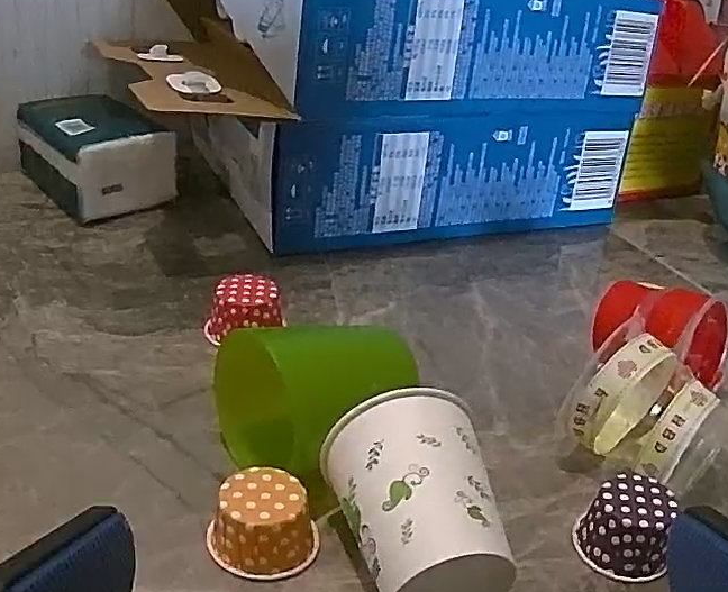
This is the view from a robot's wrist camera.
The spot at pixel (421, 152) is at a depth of 61 cm.
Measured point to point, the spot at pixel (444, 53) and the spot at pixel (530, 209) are 17 cm apart.
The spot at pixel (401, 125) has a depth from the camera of 59 cm.
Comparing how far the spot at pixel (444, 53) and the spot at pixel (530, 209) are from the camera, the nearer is the spot at pixel (444, 53).
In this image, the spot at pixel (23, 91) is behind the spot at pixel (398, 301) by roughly 14 cm.
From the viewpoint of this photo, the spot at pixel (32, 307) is 52 cm away.
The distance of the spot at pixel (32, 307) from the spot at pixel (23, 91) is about 28 cm.
